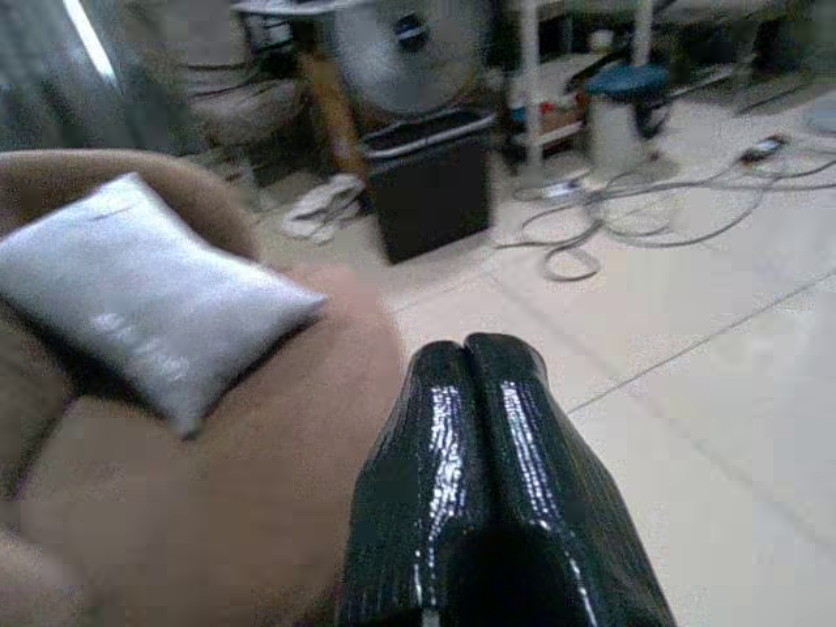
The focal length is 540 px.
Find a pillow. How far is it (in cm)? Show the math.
Location: (109, 271)
Opposite edges: (96, 357), (193, 232)
Size in pixels = √((193 - 96)² + (357 - 232)²) = 158 px
Actual size ≈ 22.6 cm
Depth = focal length × actual size / size in pixels = 540 × 22.6 / 158 = 77.2 cm
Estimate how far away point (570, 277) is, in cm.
146.9
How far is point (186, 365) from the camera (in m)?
0.67
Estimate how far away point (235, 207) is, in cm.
100.6
